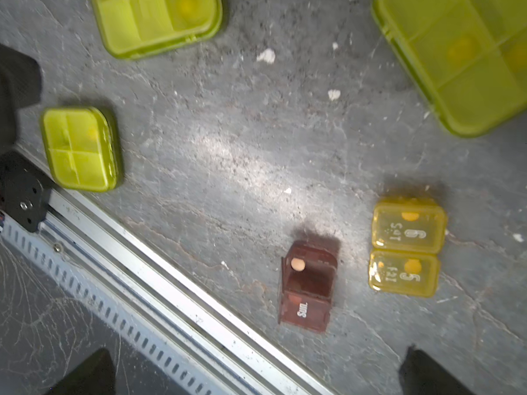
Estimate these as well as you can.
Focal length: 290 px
Is the gripper lined up with the small amber box at (x=407, y=247) to within 0.05m?
no

what's the forward distance to the small amber box at (x=407, y=247) from the fingertips along the gripper's axis
(in m)
0.089

